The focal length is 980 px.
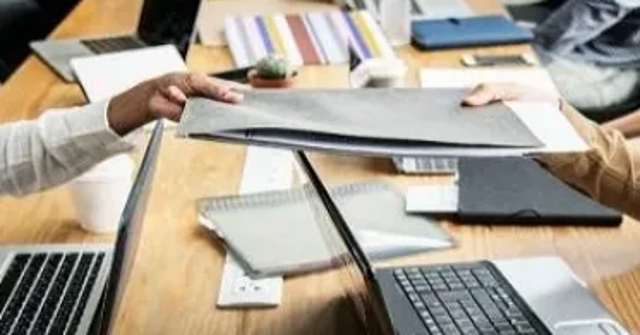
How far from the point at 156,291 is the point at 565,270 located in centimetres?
49

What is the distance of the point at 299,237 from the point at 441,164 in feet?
1.03

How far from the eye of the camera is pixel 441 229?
1288mm

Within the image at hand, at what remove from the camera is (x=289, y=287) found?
3.80ft

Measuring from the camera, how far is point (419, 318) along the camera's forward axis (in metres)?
1.04

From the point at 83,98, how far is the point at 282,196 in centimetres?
63

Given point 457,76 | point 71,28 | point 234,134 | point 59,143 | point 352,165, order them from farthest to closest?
point 71,28 > point 457,76 > point 352,165 > point 59,143 > point 234,134

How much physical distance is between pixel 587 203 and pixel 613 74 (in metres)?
1.26

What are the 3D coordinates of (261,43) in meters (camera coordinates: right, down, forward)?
(-0.12, -0.26, 2.06)

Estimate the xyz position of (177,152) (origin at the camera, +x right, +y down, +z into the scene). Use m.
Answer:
(-0.23, -0.02, 1.58)

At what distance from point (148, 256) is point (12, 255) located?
0.16m

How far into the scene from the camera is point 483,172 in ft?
4.61

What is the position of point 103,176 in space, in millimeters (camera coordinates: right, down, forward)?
(-278, 11, 1278)

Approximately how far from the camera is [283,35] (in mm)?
2128

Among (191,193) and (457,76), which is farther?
(457,76)

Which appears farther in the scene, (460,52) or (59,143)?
(460,52)

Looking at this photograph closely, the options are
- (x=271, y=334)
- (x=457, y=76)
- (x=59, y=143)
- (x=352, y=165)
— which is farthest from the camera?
(x=457, y=76)

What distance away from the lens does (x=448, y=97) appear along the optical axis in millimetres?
1080

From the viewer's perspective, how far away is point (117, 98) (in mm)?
1250

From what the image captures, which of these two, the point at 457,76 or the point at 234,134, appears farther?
the point at 457,76

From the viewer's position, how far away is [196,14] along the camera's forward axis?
6.50 ft

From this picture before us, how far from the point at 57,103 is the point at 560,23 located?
1300 mm

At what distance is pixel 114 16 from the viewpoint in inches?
93.3
